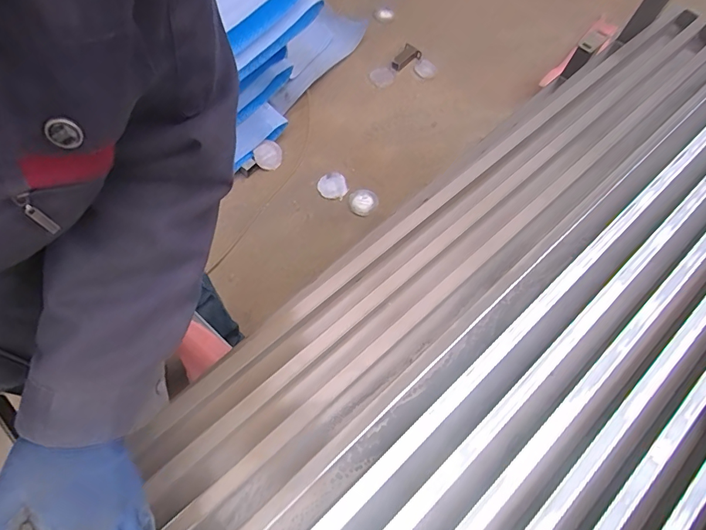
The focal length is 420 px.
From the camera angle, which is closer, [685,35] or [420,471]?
[420,471]

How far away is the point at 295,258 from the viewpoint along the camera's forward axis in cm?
141.7

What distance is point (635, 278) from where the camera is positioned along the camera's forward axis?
23.01 inches

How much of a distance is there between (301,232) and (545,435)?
1117 mm

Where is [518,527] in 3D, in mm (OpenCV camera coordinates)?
(184, 293, 468)

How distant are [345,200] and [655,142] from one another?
99.5 centimetres

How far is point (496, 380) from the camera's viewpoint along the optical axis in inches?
20.68

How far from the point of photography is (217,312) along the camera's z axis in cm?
102.8

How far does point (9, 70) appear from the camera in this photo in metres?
0.176

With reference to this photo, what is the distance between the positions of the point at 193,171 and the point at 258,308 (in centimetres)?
102.9

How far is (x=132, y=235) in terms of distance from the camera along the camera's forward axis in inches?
12.73

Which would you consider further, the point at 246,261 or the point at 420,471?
the point at 246,261

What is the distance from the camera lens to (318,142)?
1641 millimetres

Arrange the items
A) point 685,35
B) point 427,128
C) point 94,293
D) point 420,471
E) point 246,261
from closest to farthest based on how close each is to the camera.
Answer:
1. point 94,293
2. point 420,471
3. point 685,35
4. point 246,261
5. point 427,128

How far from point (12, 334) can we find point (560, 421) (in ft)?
1.926

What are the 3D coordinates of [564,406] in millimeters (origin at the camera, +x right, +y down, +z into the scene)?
(252, 168, 499)

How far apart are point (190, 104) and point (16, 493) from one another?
0.307 meters

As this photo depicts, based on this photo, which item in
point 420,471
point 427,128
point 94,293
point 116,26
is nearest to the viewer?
point 116,26

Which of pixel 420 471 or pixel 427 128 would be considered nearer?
pixel 420 471

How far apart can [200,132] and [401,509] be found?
44.0 centimetres

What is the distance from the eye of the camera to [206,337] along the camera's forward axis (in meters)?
0.804

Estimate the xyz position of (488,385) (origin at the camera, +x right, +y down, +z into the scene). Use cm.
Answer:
(16.8, 15.0, 52.2)

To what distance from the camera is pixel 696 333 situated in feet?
1.821
